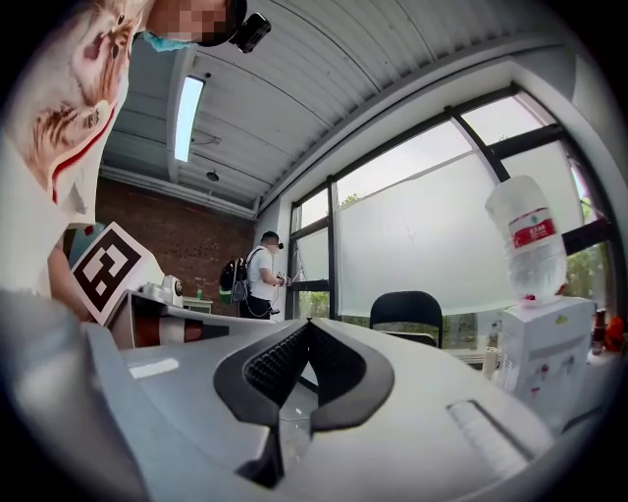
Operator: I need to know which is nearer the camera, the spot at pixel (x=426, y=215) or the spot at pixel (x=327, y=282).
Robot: The spot at pixel (x=426, y=215).
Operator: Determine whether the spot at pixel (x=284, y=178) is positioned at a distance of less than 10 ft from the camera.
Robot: Yes.
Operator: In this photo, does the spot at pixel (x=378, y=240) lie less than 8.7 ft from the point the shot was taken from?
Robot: Yes.
